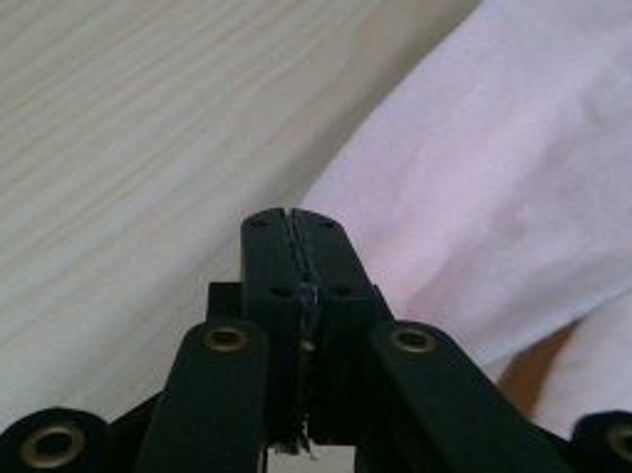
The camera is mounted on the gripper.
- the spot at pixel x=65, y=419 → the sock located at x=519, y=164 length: 14.8 centimeters
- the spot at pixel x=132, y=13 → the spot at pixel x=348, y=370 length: 19.3 centimeters
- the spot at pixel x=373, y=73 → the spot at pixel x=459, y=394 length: 17.8 centimeters
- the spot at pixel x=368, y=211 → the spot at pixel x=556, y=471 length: 10.9 centimeters
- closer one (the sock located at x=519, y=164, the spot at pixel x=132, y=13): the sock located at x=519, y=164
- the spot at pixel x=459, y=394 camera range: 6.7 centimeters
